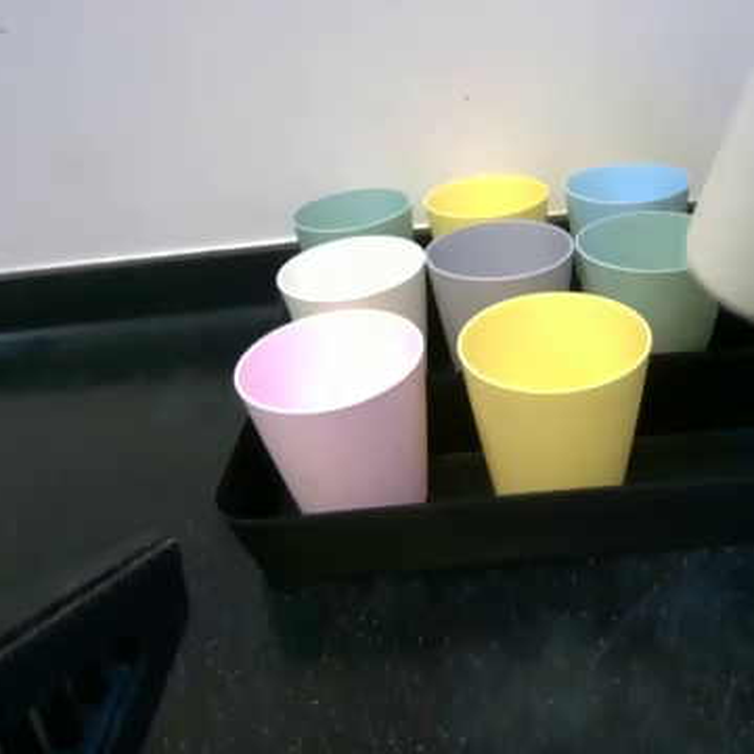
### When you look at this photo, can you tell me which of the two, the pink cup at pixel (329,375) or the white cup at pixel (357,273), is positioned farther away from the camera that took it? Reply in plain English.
The white cup is deeper.

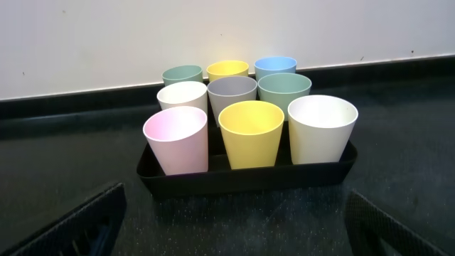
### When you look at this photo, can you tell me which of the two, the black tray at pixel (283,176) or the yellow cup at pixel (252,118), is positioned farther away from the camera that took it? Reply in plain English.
The yellow cup is deeper.

